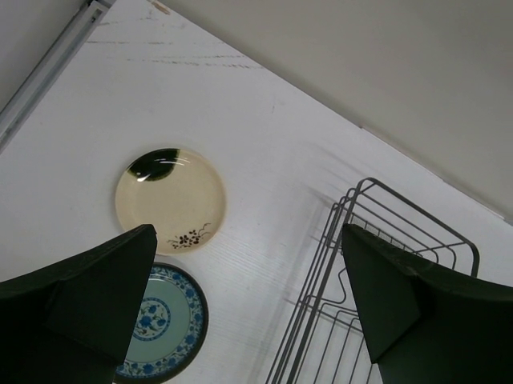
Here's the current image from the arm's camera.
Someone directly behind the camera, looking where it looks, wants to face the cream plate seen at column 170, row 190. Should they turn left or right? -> left
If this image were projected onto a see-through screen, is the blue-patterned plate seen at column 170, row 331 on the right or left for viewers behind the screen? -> right
